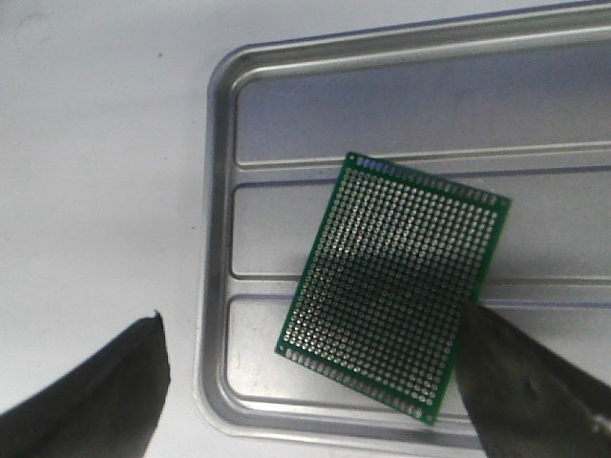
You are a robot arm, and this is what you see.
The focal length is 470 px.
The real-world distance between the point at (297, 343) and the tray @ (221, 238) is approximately 0.05 meters.
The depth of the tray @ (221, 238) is 0.19 meters.
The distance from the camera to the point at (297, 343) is 0.17 meters.
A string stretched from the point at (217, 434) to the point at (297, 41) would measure 0.16 meters.
